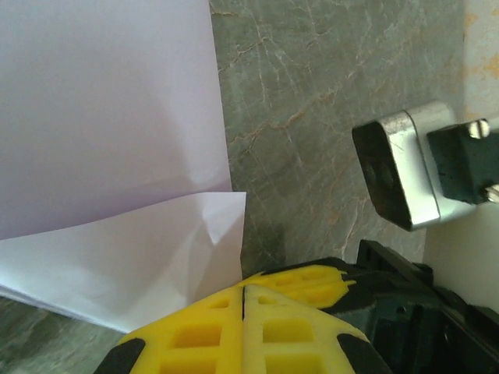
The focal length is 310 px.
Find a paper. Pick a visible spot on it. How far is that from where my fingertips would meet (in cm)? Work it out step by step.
Where the fingertips would meet: at (249, 301), depth ≈ 9.4 cm
Paper: at (125, 270), depth ≈ 10.4 cm
Ahead = object depth − fingertip depth = 10.4 − 9.4 = 1.0 cm
Right of the fingertips ≈ -4.2 cm
Down from the fingertips ≈ -0.6 cm
Straight-line distance = √(ahead² + right² + down²) = √(1.0² + (-4.2)² + (-0.6)²) = 4.4 cm
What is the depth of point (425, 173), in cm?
10.0
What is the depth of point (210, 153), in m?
0.126
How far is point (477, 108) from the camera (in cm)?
46.0
